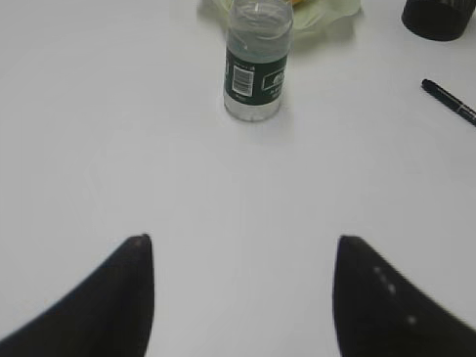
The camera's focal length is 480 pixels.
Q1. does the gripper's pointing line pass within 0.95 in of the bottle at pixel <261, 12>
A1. No

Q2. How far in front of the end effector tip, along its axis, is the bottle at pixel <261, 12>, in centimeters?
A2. The bottle at pixel <261, 12> lies ahead of the gripper tips, along the gripper axis, by 31.3 cm.

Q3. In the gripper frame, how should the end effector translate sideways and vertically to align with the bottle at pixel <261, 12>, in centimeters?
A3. The alignment correction needed for the bottle at pixel <261, 12> in the gripper's own frame is 2.0 cm to the right and 3.2 cm up.

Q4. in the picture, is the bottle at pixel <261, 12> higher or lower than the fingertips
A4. The bottle at pixel <261, 12> is higher in the picture.

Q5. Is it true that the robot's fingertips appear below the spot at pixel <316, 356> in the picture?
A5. No.

